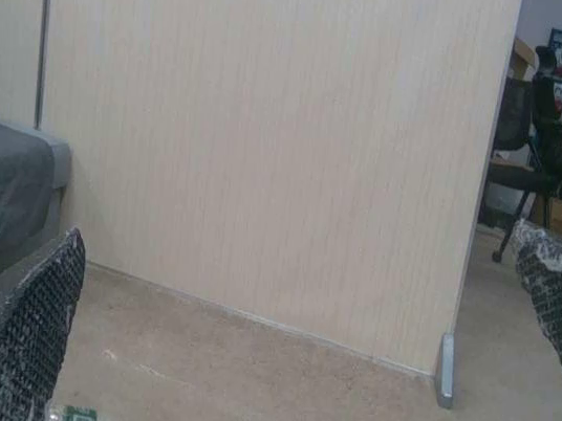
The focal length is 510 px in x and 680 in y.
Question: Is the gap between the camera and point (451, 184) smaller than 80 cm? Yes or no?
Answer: no

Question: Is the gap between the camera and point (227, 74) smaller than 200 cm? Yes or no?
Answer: yes

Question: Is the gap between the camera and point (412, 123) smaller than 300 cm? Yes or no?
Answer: yes

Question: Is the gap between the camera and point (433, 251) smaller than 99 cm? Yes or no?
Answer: no

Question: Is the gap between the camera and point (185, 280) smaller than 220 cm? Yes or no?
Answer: yes

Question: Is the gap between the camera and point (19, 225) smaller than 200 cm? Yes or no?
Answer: yes

